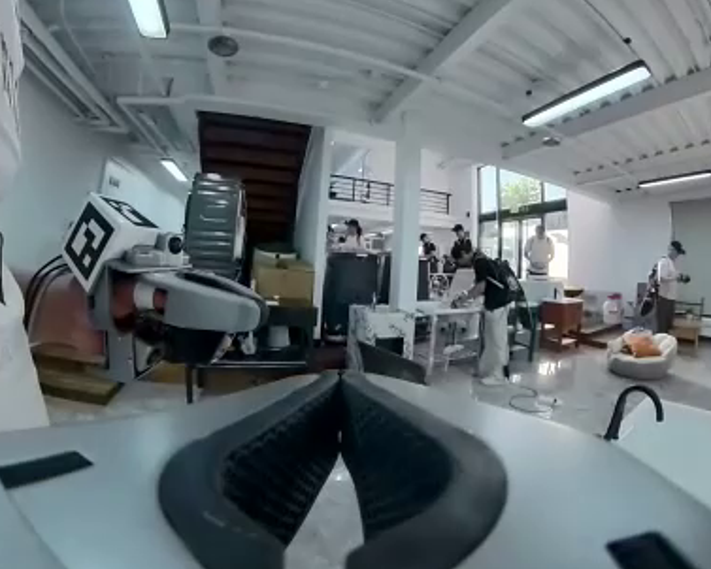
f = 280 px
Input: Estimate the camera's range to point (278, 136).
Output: 117.4 inches
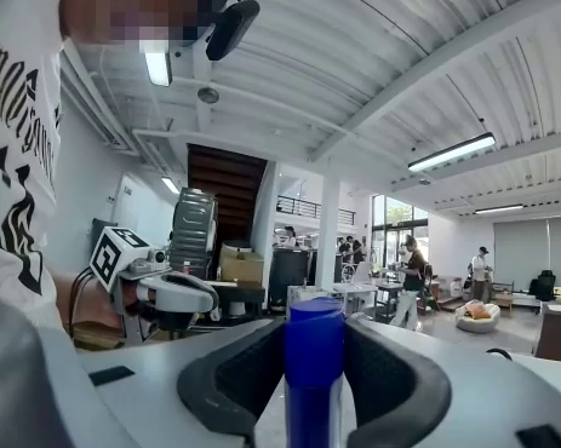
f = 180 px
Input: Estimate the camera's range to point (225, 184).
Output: 135.6 inches
